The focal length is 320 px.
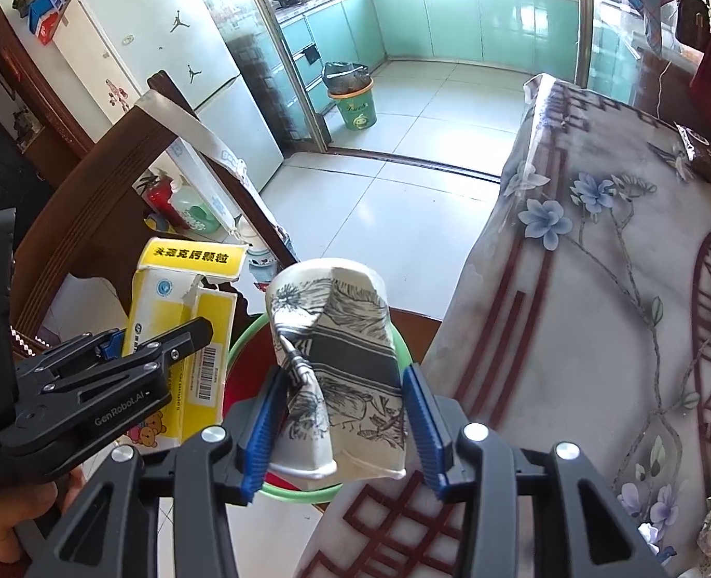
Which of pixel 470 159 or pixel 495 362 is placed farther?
pixel 470 159

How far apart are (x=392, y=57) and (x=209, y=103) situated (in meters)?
1.86

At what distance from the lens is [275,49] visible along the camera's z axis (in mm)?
1154

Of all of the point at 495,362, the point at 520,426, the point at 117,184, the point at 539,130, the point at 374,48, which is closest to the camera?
the point at 520,426

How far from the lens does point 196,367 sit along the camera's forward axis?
0.603 feet

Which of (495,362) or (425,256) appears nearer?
(495,362)

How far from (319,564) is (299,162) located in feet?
5.93

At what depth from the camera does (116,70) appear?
76.1 cm

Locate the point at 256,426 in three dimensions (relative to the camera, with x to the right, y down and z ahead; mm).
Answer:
(-27, 38, 79)

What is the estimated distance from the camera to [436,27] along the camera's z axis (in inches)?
70.01

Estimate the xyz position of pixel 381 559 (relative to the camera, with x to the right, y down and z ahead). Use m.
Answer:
(0.021, 0.197, 0.171)

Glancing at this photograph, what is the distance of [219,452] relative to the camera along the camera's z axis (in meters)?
0.07

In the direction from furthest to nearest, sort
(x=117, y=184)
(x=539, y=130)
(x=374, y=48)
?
(x=374, y=48) > (x=539, y=130) > (x=117, y=184)

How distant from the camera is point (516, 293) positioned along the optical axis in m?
0.25

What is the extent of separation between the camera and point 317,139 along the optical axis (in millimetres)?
1634

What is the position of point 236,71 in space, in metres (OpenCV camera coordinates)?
(-0.558, -1.040, 1.192)

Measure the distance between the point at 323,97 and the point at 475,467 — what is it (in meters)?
2.08

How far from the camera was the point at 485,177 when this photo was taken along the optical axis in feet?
4.30

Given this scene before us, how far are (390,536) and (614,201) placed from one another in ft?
1.31

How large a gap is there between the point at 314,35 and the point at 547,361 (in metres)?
2.11

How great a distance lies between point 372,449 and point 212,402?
13.0 cm

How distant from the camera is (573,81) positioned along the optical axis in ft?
5.16
